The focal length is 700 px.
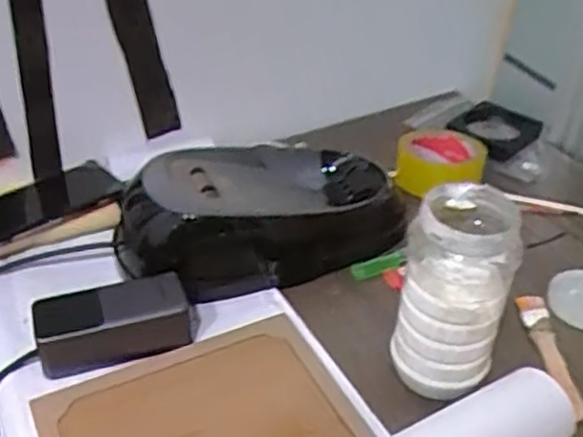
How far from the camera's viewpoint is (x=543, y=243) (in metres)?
0.74

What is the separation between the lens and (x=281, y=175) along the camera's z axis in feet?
2.40

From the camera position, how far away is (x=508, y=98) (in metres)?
1.24

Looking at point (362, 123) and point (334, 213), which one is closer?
point (334, 213)

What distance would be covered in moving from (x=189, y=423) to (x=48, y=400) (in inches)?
4.57

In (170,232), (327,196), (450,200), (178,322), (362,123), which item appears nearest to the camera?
(450,200)

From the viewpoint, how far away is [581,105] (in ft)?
2.79

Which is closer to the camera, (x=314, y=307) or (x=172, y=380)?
(x=172, y=380)

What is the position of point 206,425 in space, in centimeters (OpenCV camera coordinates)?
(-6.6, 16.2, 54.7)

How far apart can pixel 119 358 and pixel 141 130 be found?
0.61m

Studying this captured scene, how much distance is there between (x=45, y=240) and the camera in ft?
2.29

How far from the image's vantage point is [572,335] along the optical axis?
0.64 metres

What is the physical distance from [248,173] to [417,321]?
0.26m

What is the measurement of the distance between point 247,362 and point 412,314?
146 mm

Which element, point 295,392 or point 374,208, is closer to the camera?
point 295,392

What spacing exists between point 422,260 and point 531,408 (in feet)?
0.44

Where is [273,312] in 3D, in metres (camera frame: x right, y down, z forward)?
(-0.017, 0.086, 0.641)

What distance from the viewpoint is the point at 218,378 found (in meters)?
0.58

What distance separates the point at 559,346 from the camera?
0.63 metres

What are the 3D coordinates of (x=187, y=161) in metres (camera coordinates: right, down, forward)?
(-0.102, -0.056, 0.685)

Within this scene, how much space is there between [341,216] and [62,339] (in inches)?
11.41

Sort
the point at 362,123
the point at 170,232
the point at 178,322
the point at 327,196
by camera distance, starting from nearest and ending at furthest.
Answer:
the point at 178,322, the point at 170,232, the point at 327,196, the point at 362,123

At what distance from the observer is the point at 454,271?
50.3 centimetres
